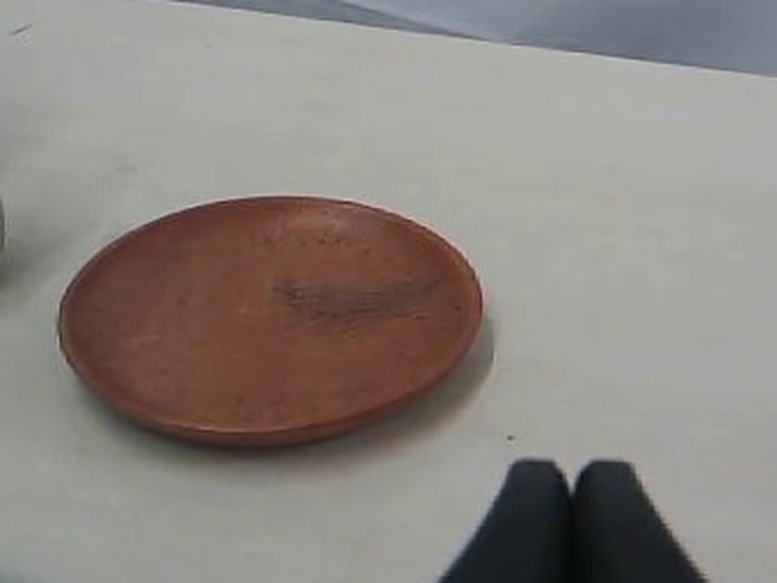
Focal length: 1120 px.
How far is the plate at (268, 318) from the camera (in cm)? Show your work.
Physical size ≈ 15.2 cm
Edge pixels: (58, 322), (483, 322)
Size in pixels = 483 - 58 = 425 px
Distance = focal length · physical size / size in pixels = 1120 · 15.2 / 425 = 40.1 cm
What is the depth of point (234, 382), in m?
0.394
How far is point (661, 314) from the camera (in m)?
0.461
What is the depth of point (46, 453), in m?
0.370
